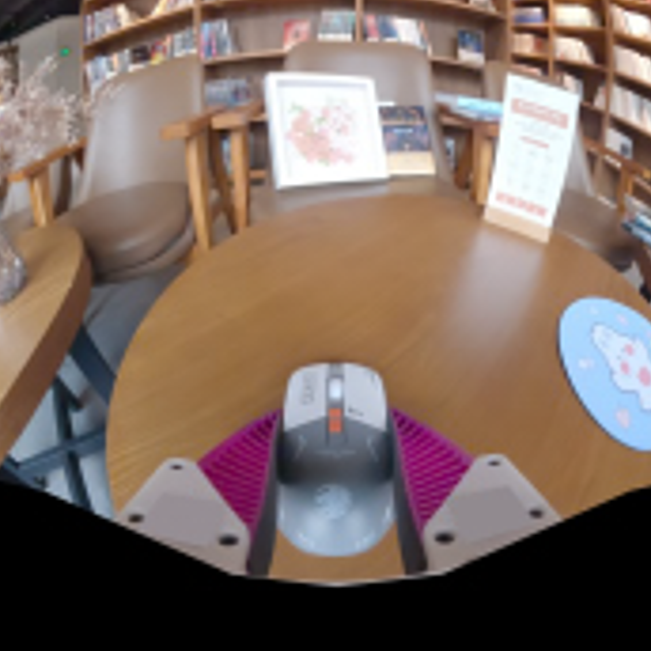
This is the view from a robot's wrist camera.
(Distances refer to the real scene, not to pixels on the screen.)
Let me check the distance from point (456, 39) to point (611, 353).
Somewhere around 2082 mm.
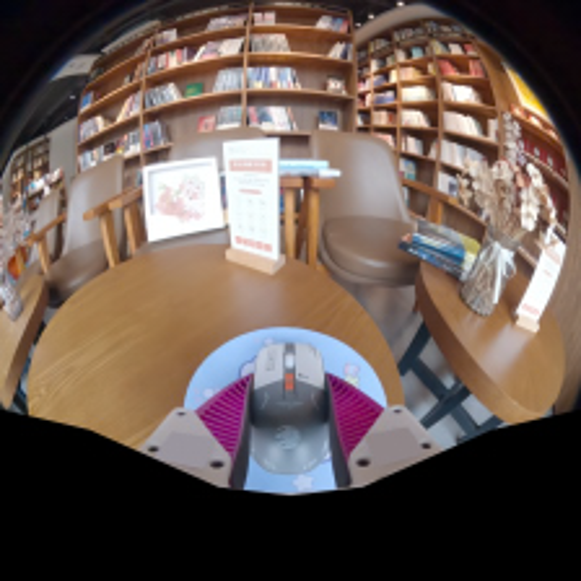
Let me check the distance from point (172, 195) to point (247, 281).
Somewhere around 574 mm.
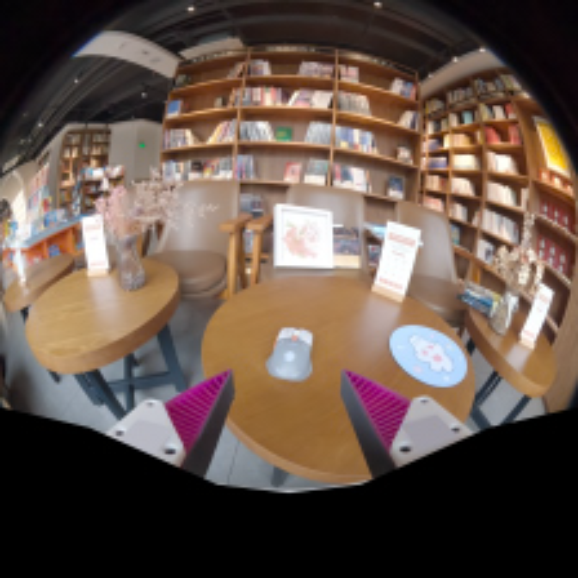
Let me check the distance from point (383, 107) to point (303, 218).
Somewhere around 1881 mm.
